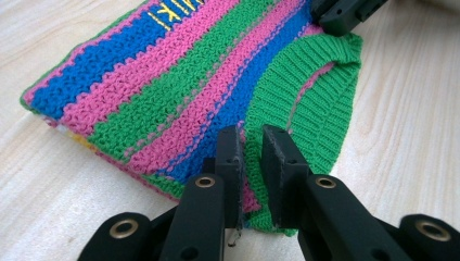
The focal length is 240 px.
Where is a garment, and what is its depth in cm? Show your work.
Pixel: (196, 67)
Edge pixels: (115, 23), (334, 161)
Apparent span = √((334 - 115)² + (161 - 23)²) = 259 px
True span ≈ 11.6 cm
Depth = focal length · true span / apparent span = 240 · 11.6 / 259 = 10.7 cm
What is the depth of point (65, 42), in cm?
13.5
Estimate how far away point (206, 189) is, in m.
0.06
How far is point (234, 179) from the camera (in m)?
0.07
